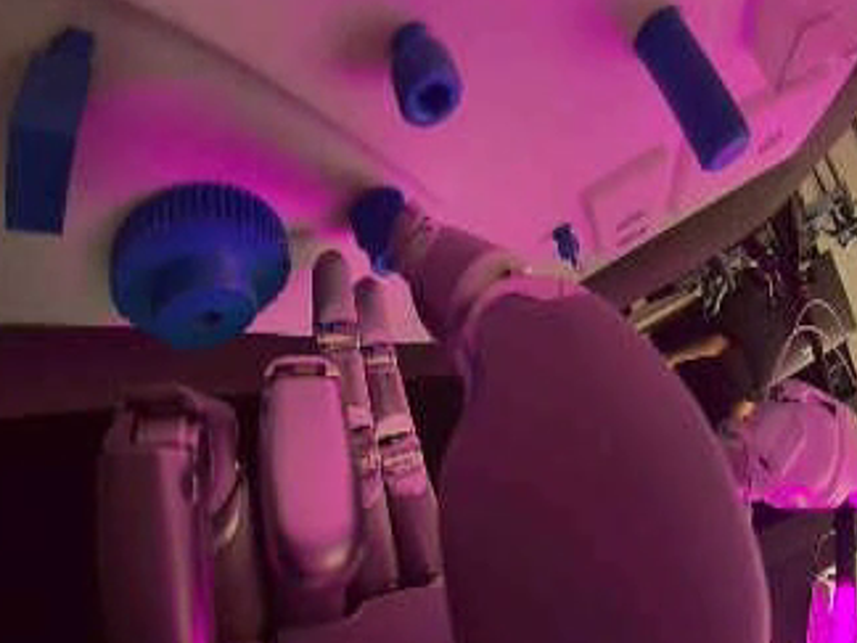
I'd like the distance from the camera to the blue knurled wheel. 3.4 inches
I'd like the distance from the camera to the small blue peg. 2.2 inches
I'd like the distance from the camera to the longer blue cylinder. 2.7 inches
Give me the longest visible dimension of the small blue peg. 0.7 inches
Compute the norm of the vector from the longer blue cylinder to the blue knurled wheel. 5.5 inches
